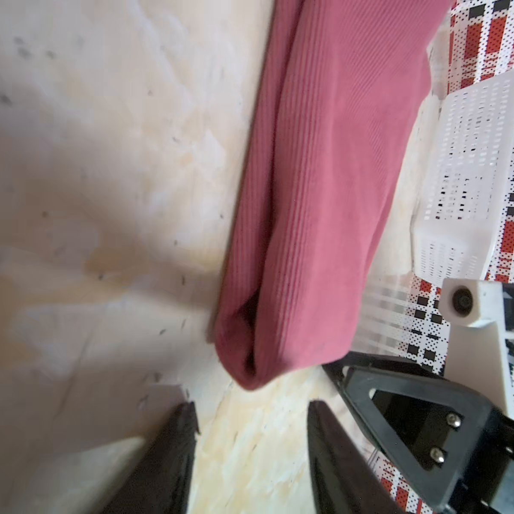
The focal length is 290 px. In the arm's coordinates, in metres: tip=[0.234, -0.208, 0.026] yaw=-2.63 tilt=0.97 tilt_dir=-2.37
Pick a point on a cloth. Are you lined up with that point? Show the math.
Cloth: at (346, 72)
Spot straight below the gripper: (204, 396)
Error right in the image ≈ 0.057 m
Error up in the image ≈ 0.108 m
Image right, in the arm's axes = (cos(yaw), sin(yaw)) = (cos(-2.63), sin(-2.63)) = (-0.872, -0.490)
Image up, in the arm's axes = (-sin(yaw), cos(yaw)) = (0.490, -0.872)
Move = error right × image right + error up × image up = 0.057 × (-0.872, -0.490) + 0.108 × (0.490, -0.872) = (0.003, -0.122) m
New position = tip + move = (0.234, -0.208) + (0.003, -0.122) = (0.237, -0.330) m
Distance to move = √(0.003² + (-0.122)²) = 0.122 m
Lined up (within 0.02 m)? 0.122 ≥ 0.02, so no
